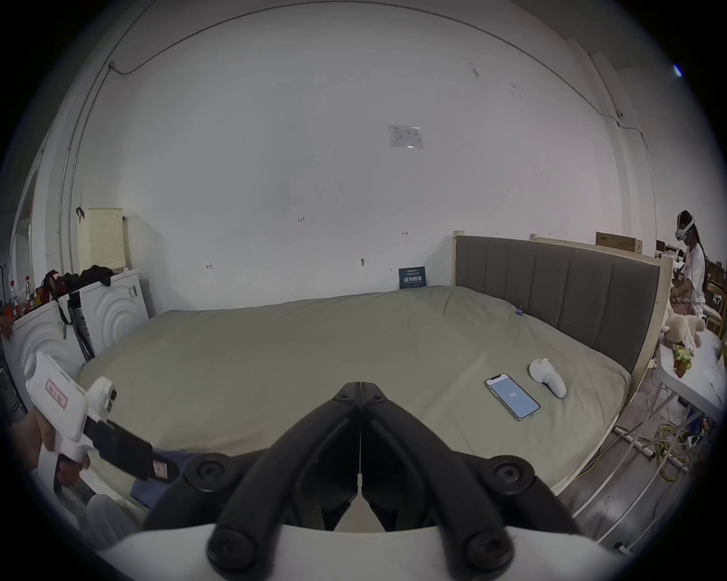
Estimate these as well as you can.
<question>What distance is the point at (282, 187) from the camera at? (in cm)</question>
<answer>Close to 108.4 cm.</answer>
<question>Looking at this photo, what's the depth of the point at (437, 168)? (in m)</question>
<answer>Estimated at 1.177 m.</answer>
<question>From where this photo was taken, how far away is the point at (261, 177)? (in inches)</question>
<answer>That's 41.3 in.</answer>
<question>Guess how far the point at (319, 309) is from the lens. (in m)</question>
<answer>It's roughly 1.005 m from the lens.</answer>
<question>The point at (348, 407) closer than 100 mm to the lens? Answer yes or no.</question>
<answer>Yes</answer>
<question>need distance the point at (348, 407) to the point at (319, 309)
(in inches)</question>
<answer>37.3 in</answer>
